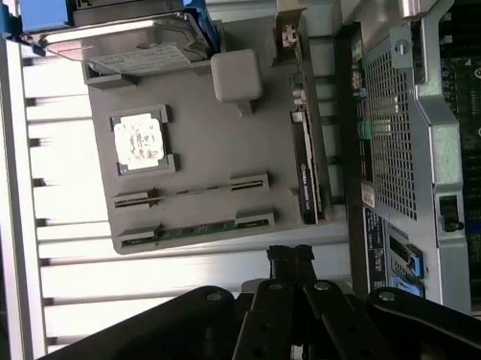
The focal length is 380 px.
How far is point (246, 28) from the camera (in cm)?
36.1
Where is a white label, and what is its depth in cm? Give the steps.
Position in the image: (139, 145)
Edges: (135, 115), (142, 168)
Size in the image = √((142 − 135)² + (168 − 115)²) = 53 px
Real size ≈ 5.0 cm
Depth = focal length × real size ÷ size in the image = 380 × 5.0 ÷ 53 = 35.8 cm
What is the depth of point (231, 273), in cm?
37.3
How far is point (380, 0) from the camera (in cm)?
27.8
